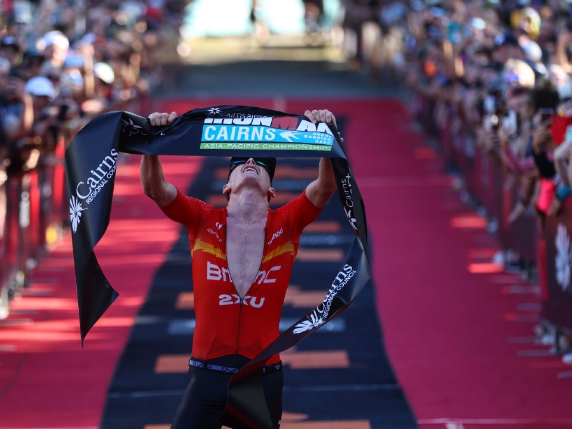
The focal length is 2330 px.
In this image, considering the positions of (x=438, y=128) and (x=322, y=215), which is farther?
(x=438, y=128)

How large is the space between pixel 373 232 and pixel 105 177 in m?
21.0

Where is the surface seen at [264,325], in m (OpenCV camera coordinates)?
(-0.11, 0.58, 12.23)

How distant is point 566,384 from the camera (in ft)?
63.5

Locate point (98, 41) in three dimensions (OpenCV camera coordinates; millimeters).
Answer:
(-3345, -3089, 41479)

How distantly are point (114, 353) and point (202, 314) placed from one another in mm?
9501

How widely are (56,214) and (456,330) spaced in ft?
32.7

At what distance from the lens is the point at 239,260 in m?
12.4

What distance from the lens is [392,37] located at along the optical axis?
63.2 meters

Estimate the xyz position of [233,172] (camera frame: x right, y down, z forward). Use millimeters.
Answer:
(-289, -230, 12756)

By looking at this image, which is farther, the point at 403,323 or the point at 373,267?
the point at 373,267

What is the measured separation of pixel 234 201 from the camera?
12670mm

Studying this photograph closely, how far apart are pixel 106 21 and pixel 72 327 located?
87.3 feet

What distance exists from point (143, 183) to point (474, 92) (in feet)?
67.4

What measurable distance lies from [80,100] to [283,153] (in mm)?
21456

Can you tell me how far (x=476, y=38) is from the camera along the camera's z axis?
38.5 meters

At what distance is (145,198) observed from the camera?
3911 cm

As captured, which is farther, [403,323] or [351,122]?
[351,122]

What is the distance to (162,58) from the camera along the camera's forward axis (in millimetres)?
64916

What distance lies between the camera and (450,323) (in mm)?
23699

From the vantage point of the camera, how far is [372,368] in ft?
67.2

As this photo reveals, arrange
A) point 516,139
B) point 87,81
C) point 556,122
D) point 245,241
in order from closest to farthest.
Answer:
point 245,241 → point 556,122 → point 516,139 → point 87,81

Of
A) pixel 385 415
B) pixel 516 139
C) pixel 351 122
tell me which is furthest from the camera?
pixel 351 122
